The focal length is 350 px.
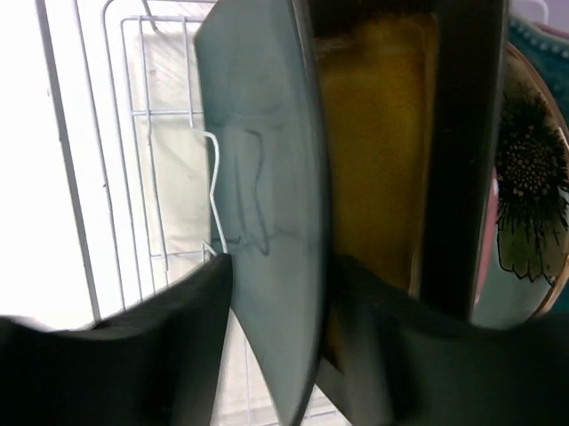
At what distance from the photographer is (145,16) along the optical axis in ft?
0.82

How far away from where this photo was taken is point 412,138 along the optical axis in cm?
12.1

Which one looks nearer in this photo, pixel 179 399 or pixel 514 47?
pixel 179 399

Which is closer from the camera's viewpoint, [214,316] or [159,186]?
[214,316]

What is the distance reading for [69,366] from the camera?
44 millimetres

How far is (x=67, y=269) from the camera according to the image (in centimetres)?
28.3

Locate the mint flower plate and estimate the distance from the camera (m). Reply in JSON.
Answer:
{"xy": [524, 195], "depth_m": 0.151}

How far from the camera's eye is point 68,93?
0.25 m

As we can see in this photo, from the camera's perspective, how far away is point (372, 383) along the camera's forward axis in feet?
0.26

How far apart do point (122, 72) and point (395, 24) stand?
0.21 meters

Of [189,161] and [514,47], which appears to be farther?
[189,161]

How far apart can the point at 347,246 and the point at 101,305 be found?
0.25 metres

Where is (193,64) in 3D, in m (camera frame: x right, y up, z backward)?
(-0.067, 0.113, -0.266)

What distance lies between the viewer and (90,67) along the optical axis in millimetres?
251

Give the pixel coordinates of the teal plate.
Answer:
(267, 160)

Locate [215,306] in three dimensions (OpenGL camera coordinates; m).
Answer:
(-0.021, -0.031, -0.112)

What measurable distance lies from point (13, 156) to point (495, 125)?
0.993ft

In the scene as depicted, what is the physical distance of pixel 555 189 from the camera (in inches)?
5.39

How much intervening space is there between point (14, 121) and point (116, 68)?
81 millimetres
